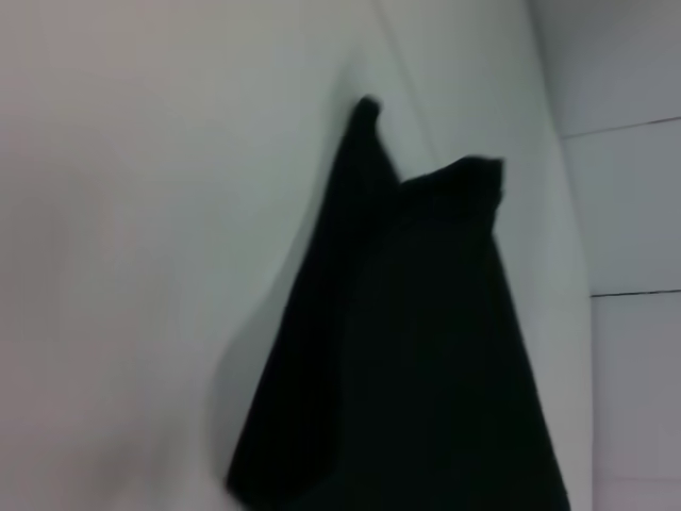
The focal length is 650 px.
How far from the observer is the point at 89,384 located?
161 mm

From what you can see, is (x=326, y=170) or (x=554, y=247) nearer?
(x=326, y=170)

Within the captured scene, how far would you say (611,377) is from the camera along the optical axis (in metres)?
1.055

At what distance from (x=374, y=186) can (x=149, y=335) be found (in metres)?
0.176

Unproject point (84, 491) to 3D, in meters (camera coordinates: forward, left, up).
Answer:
(0.156, 0.059, -0.055)

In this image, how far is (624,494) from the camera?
928mm

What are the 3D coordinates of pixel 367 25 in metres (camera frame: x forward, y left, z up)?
(0.358, -0.019, 0.129)

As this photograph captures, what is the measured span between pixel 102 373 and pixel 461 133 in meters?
0.404

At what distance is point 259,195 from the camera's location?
240mm

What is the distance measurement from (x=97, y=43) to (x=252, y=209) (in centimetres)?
8.0

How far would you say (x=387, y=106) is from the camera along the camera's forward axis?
0.373 m

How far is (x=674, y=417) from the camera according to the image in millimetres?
969

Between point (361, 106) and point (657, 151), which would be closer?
point (361, 106)

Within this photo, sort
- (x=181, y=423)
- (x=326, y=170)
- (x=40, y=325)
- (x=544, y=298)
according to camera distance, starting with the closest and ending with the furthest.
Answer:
(x=40, y=325) < (x=181, y=423) < (x=326, y=170) < (x=544, y=298)

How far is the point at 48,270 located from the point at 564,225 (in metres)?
0.917

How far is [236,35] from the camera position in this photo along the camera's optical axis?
9.37 inches

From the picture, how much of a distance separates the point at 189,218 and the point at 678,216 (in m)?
1.008

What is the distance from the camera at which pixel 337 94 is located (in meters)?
0.313

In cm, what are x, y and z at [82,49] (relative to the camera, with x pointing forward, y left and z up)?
(17.0, 6.5, 5.5)

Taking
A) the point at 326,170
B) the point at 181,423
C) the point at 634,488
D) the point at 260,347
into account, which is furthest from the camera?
the point at 634,488

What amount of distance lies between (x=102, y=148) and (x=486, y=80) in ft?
1.662

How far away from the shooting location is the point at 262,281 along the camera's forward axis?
23.6 cm
